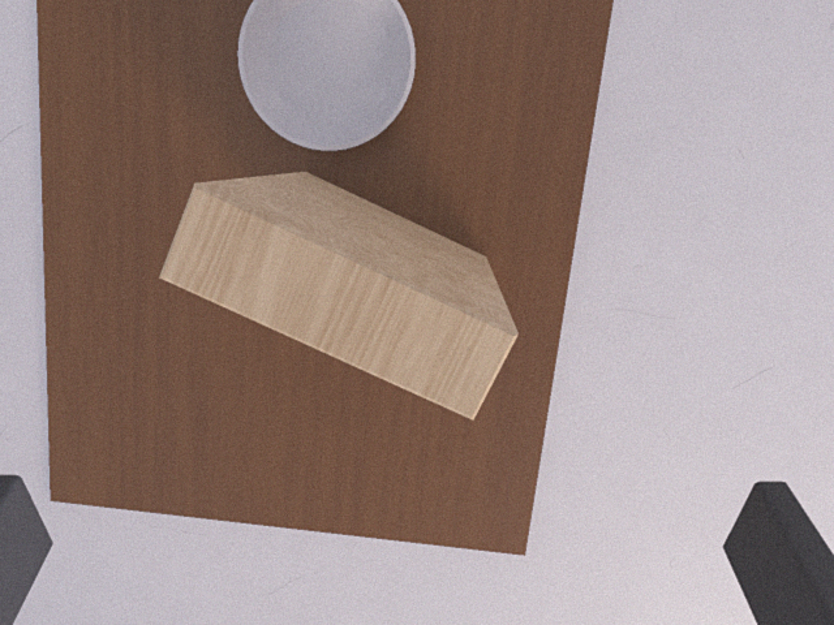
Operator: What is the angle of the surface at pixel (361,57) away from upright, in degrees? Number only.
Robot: 90
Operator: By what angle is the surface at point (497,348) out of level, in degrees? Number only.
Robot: 0
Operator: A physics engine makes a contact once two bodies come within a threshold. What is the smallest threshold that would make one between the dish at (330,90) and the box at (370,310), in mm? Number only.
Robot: 9
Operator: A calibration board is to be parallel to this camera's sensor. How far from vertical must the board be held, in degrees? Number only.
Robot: 77
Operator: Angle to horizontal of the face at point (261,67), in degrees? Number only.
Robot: 45
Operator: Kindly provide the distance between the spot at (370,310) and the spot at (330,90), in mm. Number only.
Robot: 131
